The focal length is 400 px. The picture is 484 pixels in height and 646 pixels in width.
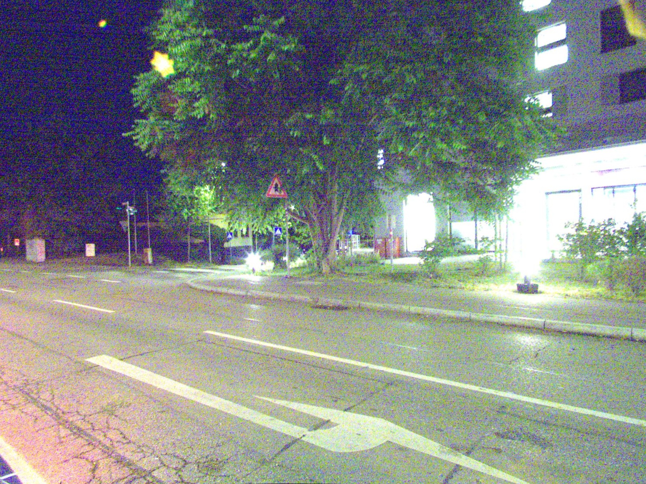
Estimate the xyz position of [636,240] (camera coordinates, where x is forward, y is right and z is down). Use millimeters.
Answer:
(9856, 7225, -45)

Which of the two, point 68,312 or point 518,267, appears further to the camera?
point 518,267

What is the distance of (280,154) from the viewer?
38.3 ft

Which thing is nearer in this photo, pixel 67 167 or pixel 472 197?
pixel 472 197

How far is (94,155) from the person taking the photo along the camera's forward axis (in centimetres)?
2883

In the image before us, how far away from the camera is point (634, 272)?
8284 millimetres

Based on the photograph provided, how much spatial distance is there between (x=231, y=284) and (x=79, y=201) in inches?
887

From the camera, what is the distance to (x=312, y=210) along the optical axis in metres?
13.0

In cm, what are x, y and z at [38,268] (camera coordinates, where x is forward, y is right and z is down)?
(2356, -1748, 155)

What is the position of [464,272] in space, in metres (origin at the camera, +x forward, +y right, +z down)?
(12.81, 4.37, 0.93)

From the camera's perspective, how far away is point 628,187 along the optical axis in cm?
1777

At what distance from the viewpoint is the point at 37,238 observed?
27364 mm

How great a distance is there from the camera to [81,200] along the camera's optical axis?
2820 cm

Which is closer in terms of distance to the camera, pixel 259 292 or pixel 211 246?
pixel 259 292

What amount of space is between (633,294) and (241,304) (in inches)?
312

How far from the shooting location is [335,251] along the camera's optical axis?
13.1 m

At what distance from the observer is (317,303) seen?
9.01 metres

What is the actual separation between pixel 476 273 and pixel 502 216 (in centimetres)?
258

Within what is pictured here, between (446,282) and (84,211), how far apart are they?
27.1 m

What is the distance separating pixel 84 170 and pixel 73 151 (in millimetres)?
4325

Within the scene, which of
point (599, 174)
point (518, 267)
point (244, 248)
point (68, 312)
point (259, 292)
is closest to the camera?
point (68, 312)

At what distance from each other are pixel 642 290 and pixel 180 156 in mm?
11102

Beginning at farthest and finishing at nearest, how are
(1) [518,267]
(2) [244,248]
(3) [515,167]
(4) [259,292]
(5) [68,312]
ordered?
1. (2) [244,248]
2. (1) [518,267]
3. (3) [515,167]
4. (4) [259,292]
5. (5) [68,312]
